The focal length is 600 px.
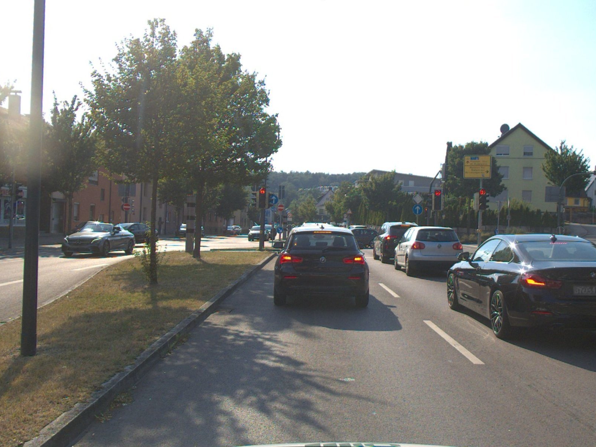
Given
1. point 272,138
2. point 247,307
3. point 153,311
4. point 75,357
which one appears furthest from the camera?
point 272,138

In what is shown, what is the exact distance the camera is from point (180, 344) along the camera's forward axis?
7494mm

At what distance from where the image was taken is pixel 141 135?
477 inches

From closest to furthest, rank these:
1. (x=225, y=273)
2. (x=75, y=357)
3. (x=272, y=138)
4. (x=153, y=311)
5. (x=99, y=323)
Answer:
(x=75, y=357)
(x=99, y=323)
(x=153, y=311)
(x=225, y=273)
(x=272, y=138)

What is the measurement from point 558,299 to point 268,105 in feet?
58.5

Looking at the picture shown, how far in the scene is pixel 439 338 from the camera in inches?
317

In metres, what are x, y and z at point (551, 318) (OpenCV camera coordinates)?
(3.01, 1.08, 7.06)

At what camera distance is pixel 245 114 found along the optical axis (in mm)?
23344

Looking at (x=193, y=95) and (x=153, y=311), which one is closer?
(x=153, y=311)

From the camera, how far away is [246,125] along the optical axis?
21.1 m

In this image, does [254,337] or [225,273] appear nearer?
[254,337]

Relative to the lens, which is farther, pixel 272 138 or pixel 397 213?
pixel 397 213

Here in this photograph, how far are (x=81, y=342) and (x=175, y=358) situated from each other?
104 cm

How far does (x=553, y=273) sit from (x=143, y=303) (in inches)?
254

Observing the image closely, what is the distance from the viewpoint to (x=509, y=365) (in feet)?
21.7

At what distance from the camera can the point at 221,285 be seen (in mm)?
13418

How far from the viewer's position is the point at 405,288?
1439cm

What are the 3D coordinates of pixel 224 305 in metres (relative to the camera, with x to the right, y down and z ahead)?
(-1.35, 1.44, 11.12)

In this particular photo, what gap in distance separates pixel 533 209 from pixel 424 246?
48.2 m

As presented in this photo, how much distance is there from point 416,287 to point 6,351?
33.9 ft

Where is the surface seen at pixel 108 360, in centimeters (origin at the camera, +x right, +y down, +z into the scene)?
(-184, 127, 592)

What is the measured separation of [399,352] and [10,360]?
13.6ft

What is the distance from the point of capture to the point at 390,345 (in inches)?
300
